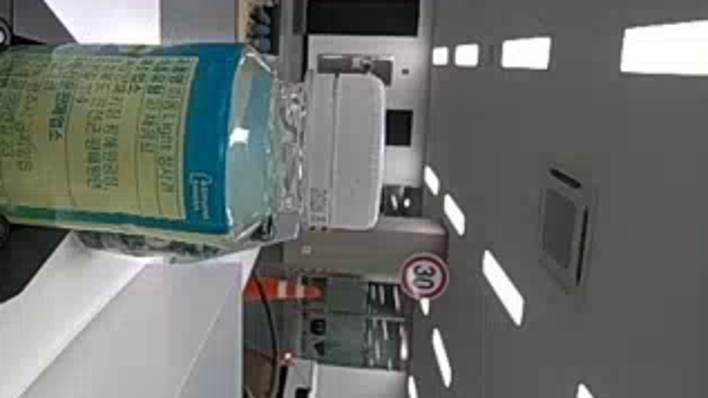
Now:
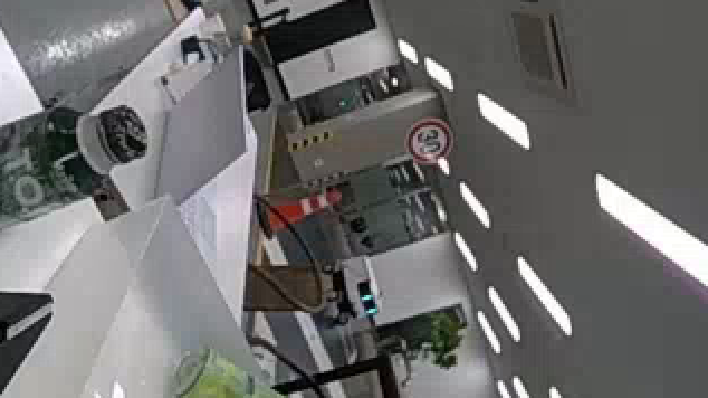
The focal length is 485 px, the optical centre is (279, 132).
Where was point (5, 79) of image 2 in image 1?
hidden
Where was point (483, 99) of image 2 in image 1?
[489, 257]
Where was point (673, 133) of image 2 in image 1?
[676, 375]
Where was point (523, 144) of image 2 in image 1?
[515, 317]
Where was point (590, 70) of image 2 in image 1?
[608, 275]
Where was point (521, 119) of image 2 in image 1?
[520, 292]
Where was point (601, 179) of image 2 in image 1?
[584, 392]
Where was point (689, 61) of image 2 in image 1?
out of view
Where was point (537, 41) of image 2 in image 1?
[563, 224]
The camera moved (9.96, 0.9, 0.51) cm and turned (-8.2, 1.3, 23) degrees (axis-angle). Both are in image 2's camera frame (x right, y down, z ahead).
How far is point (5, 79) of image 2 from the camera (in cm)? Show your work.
Match in image 1: hidden, so can't triangulate
Depth by eye: about 42.6 cm
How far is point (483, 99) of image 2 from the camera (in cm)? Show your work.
Match in image 1: (489, 257)
Lens distortion: small
Corrected for the turn = (489, 257) rotated by (8.2, -1.3, -23) degrees = (491, 99)
Disparity in x = 491 - 483 = 8 px, too small to triangulate
Depth by eye: about 561.3 cm
